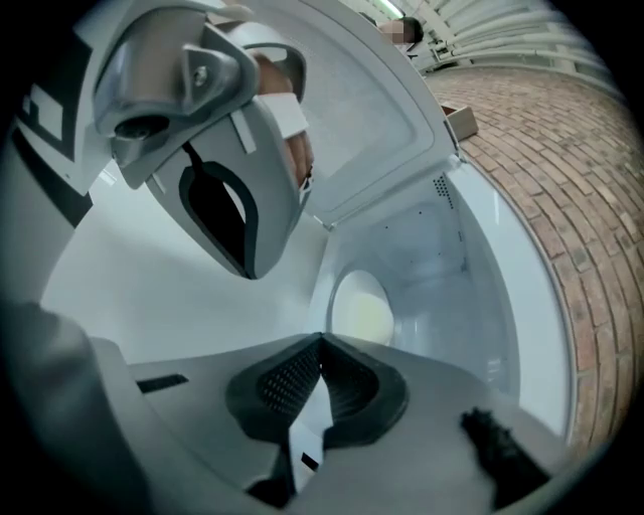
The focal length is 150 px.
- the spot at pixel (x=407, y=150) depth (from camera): 14.1 cm
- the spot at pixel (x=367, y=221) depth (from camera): 24.2 cm
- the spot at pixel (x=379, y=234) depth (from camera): 26.8 cm
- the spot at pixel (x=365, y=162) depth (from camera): 17.1 cm
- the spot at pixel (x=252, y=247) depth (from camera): 10.2 cm
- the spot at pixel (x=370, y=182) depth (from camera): 18.9 cm
